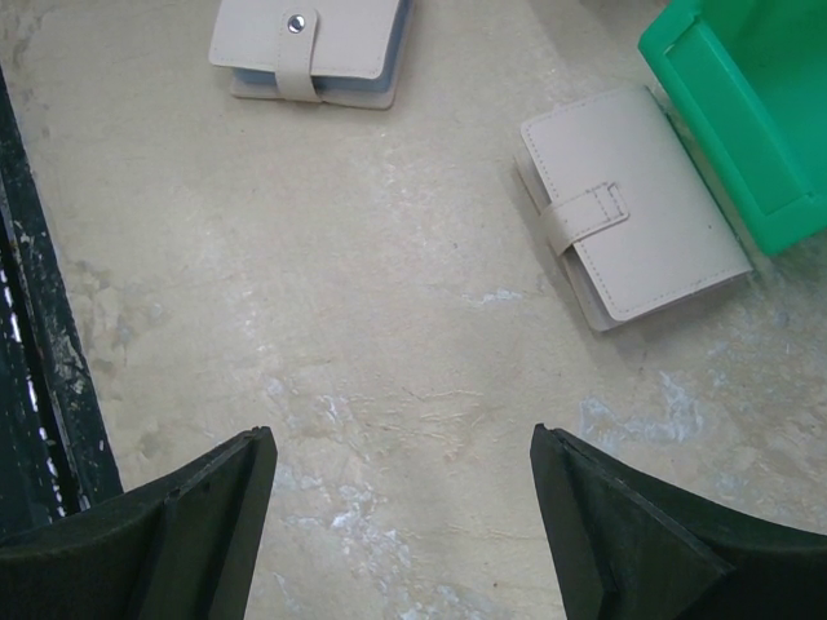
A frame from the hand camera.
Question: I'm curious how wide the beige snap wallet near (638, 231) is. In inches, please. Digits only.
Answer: 3.0

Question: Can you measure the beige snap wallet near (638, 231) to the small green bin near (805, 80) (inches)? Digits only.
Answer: 5.0

